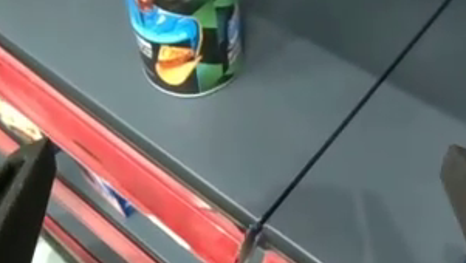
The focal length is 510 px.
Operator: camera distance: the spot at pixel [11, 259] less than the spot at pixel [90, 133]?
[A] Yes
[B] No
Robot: A
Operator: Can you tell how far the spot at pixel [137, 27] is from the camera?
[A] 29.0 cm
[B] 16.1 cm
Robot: A
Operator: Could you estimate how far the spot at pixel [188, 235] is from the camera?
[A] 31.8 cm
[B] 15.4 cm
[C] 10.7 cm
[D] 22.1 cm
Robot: A
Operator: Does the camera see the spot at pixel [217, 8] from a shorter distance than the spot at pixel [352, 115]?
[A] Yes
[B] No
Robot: A
